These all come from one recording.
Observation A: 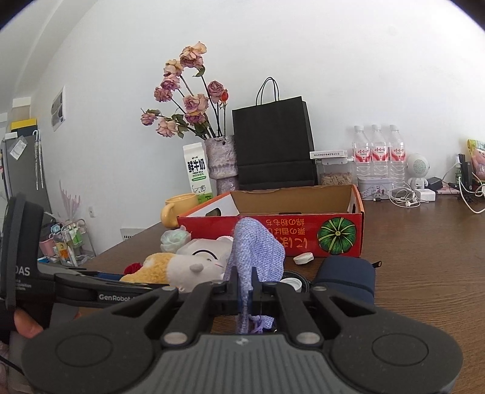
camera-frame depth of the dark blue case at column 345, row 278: 21 cm
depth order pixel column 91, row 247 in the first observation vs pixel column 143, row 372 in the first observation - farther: Pixel column 91, row 247 in the first observation
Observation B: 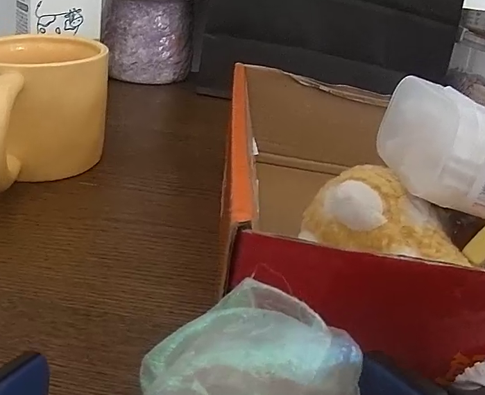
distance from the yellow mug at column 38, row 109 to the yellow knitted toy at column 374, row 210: 20 cm
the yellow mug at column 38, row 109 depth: 28 cm
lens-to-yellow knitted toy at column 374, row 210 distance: 21 cm
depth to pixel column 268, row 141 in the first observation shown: 69 cm
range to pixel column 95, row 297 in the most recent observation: 22 cm
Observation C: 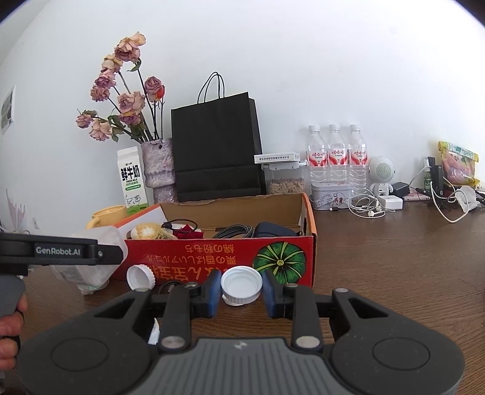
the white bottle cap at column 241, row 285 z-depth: 13 cm
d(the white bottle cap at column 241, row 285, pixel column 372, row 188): 63 cm
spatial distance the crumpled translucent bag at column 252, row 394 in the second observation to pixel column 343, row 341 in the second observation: 3 cm
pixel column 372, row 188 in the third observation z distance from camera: 61 cm
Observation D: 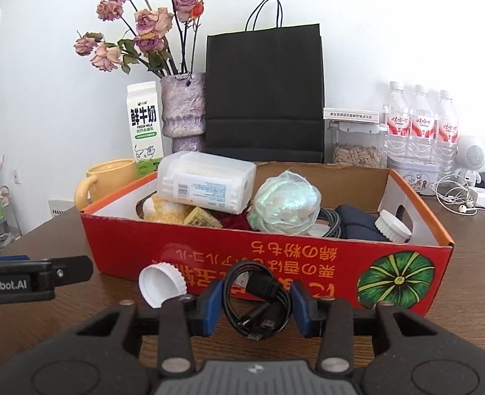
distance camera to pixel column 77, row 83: 81 cm
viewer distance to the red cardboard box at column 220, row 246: 19 cm
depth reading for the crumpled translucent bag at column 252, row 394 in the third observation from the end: 12 cm
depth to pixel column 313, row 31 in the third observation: 58 cm
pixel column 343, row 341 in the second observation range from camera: 13 cm
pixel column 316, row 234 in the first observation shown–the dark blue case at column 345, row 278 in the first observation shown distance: 12 cm
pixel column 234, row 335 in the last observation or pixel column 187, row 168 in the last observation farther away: Pixel column 187, row 168 in the last observation
